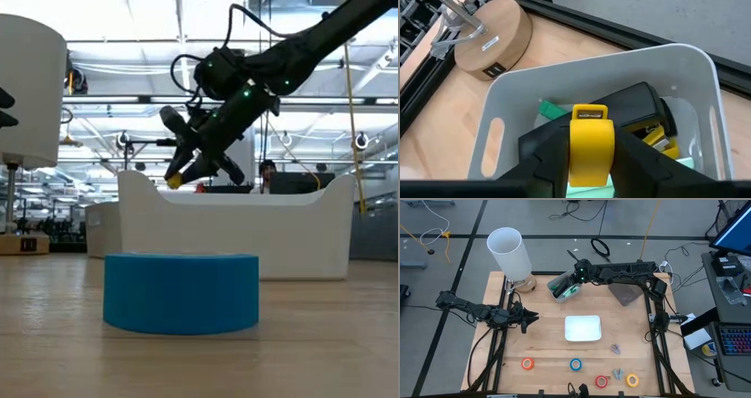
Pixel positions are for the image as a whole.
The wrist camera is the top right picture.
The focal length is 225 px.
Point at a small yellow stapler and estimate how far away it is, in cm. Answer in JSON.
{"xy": [589, 141], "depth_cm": 8.9}
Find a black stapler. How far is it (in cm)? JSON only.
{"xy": [633, 104], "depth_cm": 17.3}
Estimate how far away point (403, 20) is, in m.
1.642
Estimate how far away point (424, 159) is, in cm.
35.9
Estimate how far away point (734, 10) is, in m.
1.084
